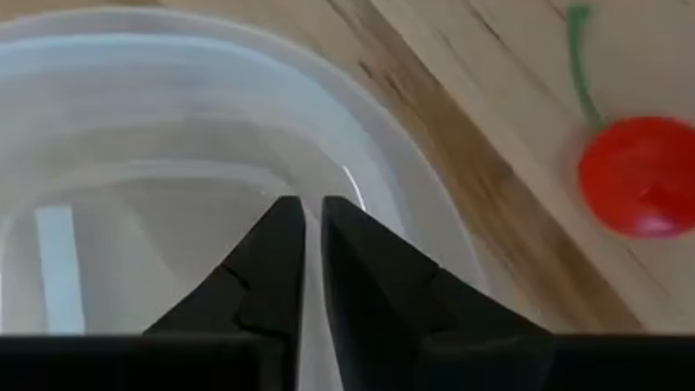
1. With a forward move of 9 cm, do the fingertips end up beyond where they'd be level with the container at (12,191)? (yes/no)
Yes.
2. When the container at (12,191) is moved to the red fruit at (649,165), does it go right or left in the photo?
right
3. If someone dragged the container at (12,191) to the red fruit at (649,165), would that drag bring the object closer to the camera or farther from it?
closer
